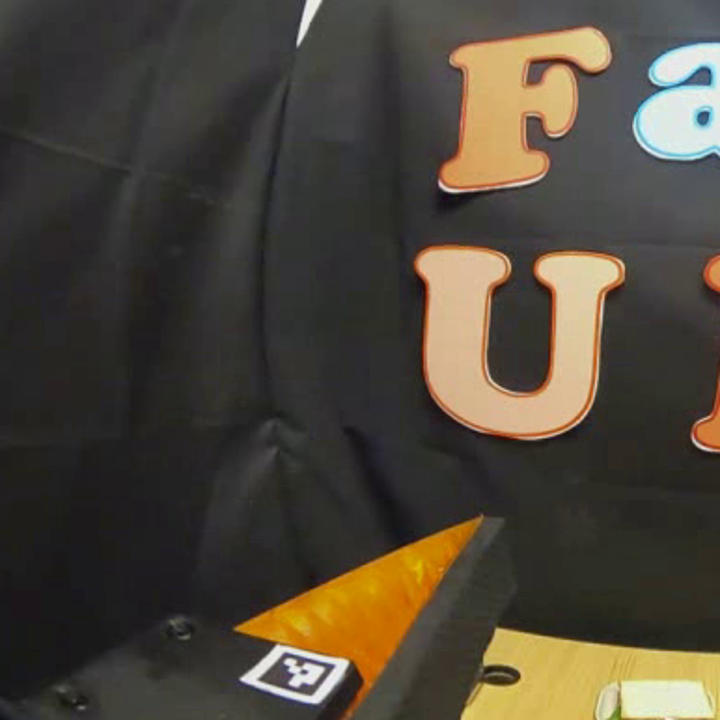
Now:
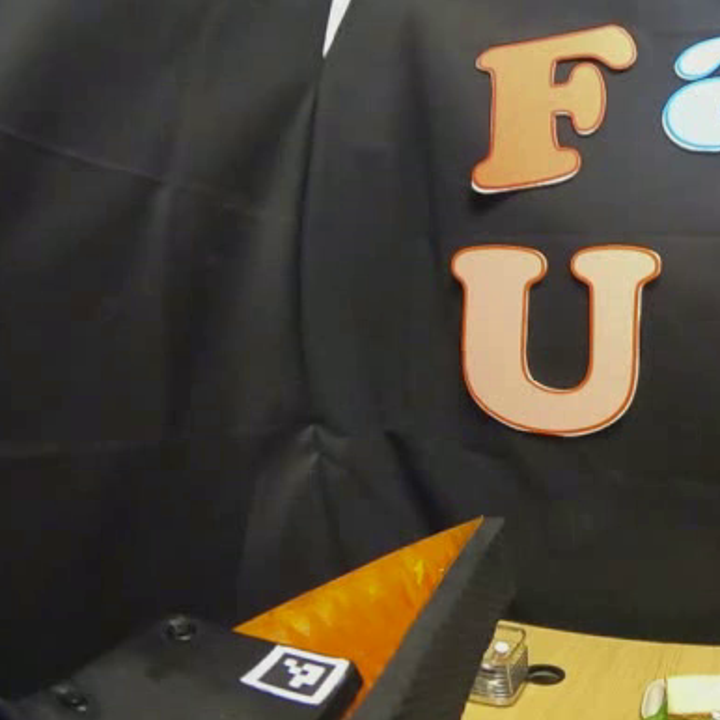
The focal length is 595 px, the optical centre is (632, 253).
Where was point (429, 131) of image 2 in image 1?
[399, 127]
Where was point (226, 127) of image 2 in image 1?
[196, 117]
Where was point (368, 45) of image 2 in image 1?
[342, 36]
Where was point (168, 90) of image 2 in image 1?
[141, 78]
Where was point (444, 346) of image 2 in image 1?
[405, 345]
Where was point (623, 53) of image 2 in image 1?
[598, 55]
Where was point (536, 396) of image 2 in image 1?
[495, 398]
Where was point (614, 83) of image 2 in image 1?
[587, 86]
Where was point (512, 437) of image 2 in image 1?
[470, 438]
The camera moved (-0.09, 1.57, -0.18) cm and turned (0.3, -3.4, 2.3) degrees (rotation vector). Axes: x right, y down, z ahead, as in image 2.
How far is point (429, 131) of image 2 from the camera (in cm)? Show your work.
In image 1: (399, 127)
Lens distortion: too large to triangulate
Depth by eye ≈ 100.8 cm
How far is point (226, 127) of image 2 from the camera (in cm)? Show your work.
In image 1: (196, 117)
Lens distortion: too large to triangulate
Depth by eye ≈ 74.4 cm
